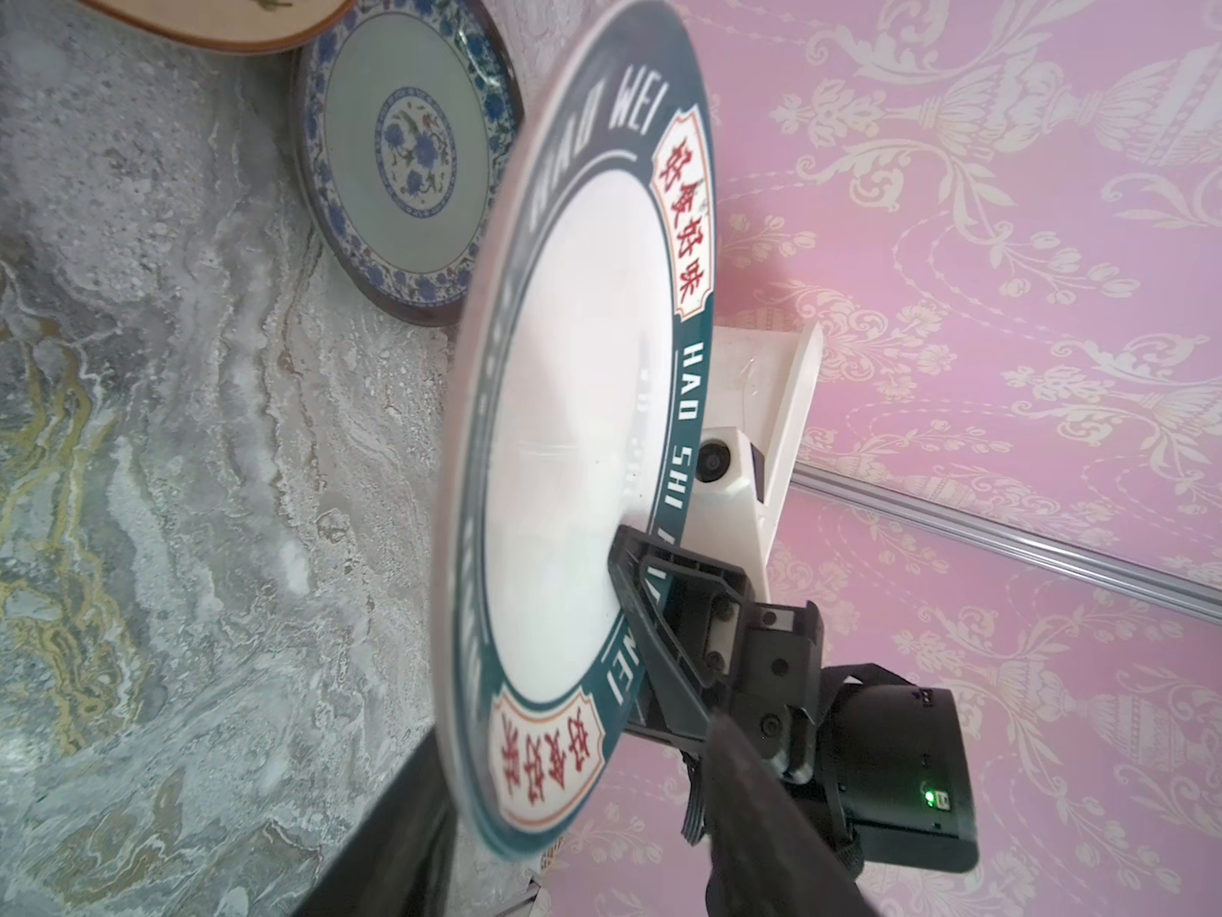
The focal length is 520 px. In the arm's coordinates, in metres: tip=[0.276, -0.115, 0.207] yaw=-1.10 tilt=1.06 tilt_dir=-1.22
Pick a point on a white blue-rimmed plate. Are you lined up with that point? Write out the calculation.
White blue-rimmed plate: at (408, 109)
Where the gripper would land, going straight down: (504, 703)
Error right in the image ≈ 0.172 m, ignoring height (the point only appears left of the landing spot because of the viewpoint)
Error up in the image ≈ 0.089 m
Image right, in the arm's axes = (cos(yaw), sin(yaw)) = (cos(-1.10), sin(-1.10)) = (0.454, -0.891)
Image up, in the arm's axes = (-sin(yaw), cos(yaw)) = (0.891, 0.454)
Move = error right × image right + error up × image up = 0.172 × (0.454, -0.891) + 0.089 × (0.891, 0.454) = (0.157, -0.113) m
Goal = tip + move = (0.276, -0.115) + (0.157, -0.113) = (0.433, -0.228) m
Distance to move = √(0.157² + (-0.113)²) = 0.193 m
Lined up (within 0.02 m)? 0.193 ≥ 0.02, so no
